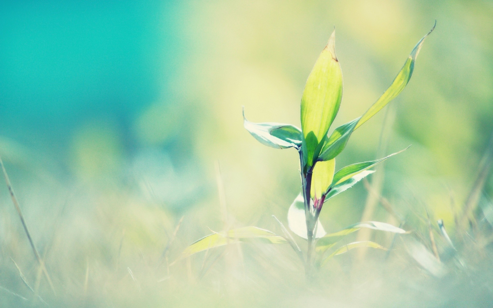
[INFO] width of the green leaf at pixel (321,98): 2.0 centimeters
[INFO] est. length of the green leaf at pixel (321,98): 7.1 centimeters
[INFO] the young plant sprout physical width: 10.6 centimeters
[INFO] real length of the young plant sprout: 14.8 centimeters
